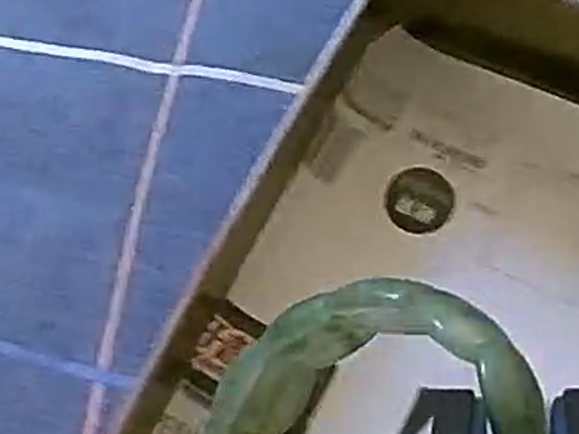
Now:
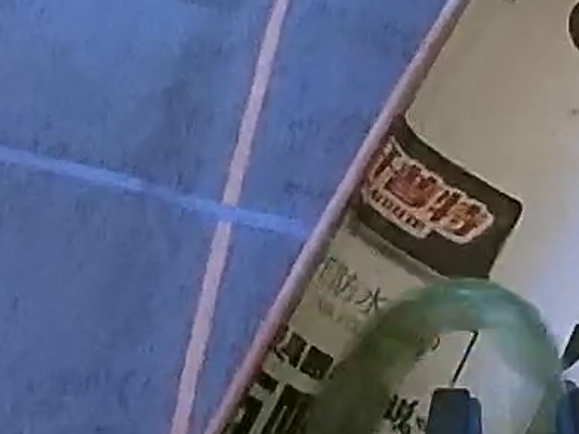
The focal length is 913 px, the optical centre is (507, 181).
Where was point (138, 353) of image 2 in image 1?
out of view
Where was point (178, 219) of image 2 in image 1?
[57, 382]
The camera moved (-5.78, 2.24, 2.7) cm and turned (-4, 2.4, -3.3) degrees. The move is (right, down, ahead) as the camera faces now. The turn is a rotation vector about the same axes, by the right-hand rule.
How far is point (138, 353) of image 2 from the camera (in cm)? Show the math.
Same point in image 1: out of view, so can't triangulate
Estimated depth ≈ 17.2 cm
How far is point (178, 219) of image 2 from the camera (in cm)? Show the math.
Same point in image 1: (57, 382)
Lens distortion: too large to triangulate
Estimated depth ≈ 18.3 cm
